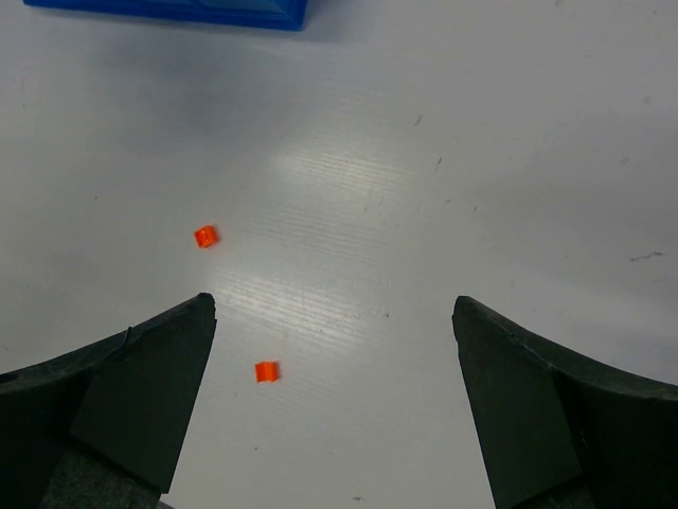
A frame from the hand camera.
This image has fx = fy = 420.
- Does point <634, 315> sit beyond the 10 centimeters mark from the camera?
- Yes
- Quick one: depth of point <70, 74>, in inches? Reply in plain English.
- Point <70, 74> sits 16.8 inches from the camera.
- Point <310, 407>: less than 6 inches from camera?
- No
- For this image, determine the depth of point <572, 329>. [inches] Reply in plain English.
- The estimated depth of point <572, 329> from the camera is 11.3 inches.
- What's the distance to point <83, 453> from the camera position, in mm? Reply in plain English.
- In camera coordinates, point <83, 453> has a depth of 77 millimeters.
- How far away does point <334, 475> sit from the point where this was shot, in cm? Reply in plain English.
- The z-distance from the camera to point <334, 475> is 34.9 centimeters.
